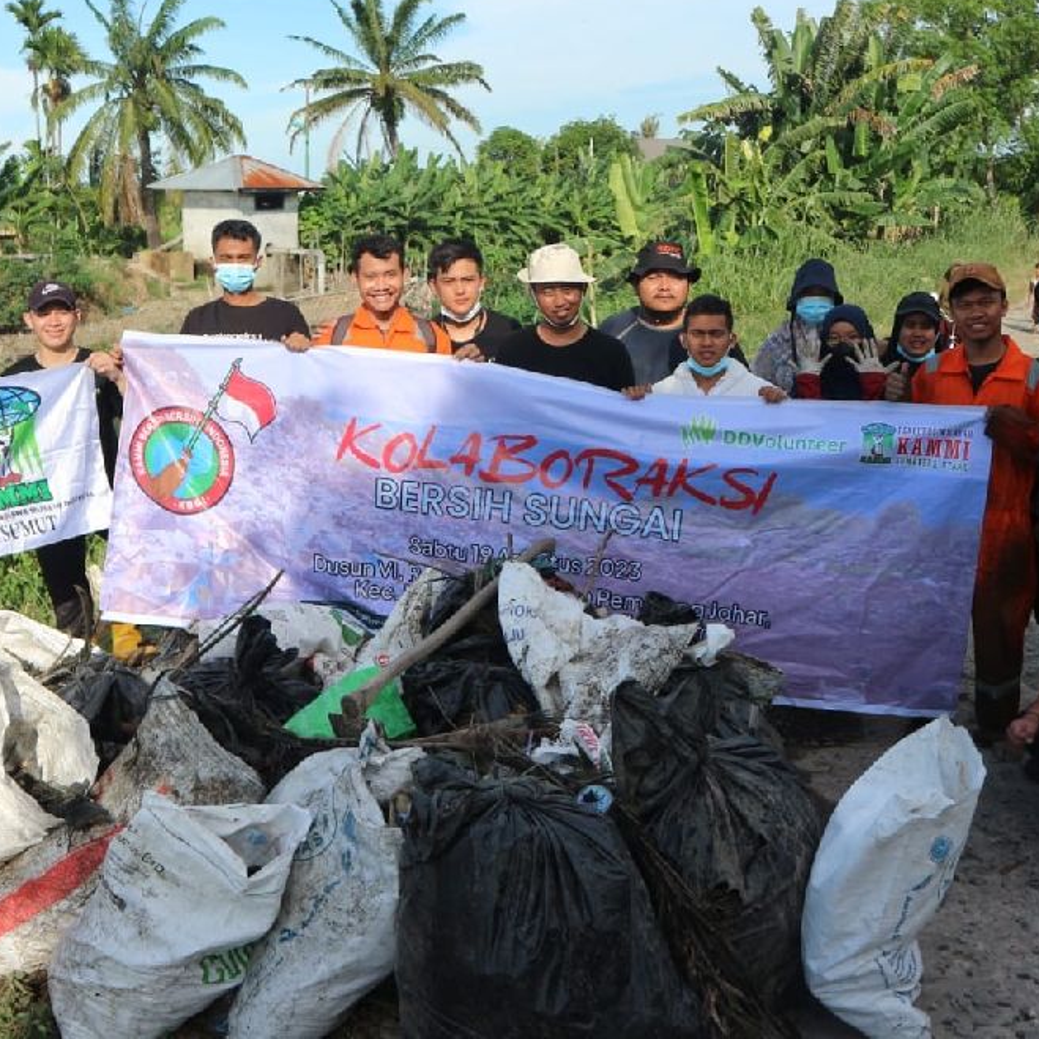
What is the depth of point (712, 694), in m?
3.561
